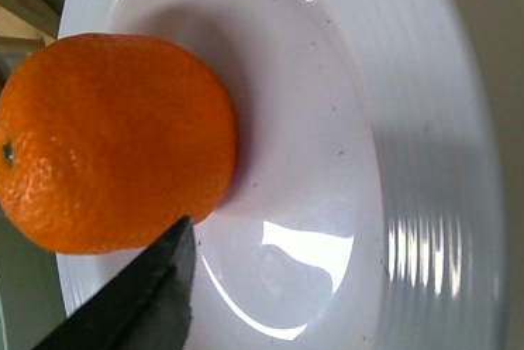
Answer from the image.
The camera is 10.5 centimeters above the work surface.
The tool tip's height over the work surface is 3.3 centimeters.
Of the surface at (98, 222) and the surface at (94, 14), the surface at (94, 14) is lower.
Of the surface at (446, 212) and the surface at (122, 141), the surface at (122, 141) is higher.
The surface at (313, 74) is 0.0 centimeters above the work surface.
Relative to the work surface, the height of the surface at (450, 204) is 2.0 centimeters.
